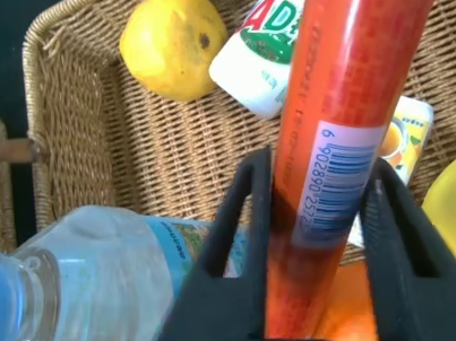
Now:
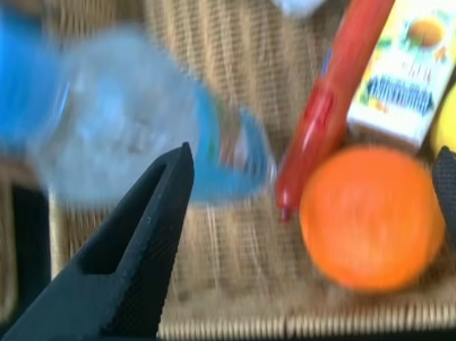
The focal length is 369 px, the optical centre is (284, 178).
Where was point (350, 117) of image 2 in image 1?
hidden
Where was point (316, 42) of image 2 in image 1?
hidden
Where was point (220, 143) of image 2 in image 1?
hidden
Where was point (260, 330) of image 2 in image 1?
out of view
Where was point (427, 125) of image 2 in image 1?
hidden
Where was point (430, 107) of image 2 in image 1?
hidden
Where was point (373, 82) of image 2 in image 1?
hidden
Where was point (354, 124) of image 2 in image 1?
hidden
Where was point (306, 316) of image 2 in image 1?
out of view
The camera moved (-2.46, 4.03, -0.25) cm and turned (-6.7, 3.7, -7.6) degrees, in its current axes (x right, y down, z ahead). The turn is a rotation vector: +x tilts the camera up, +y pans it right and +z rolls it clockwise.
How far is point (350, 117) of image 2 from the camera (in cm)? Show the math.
Match in image 1: hidden, so can't triangulate
Depth: about 19.4 cm
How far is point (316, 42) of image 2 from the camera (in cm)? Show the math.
Match in image 1: hidden, so can't triangulate
Depth: about 24.7 cm
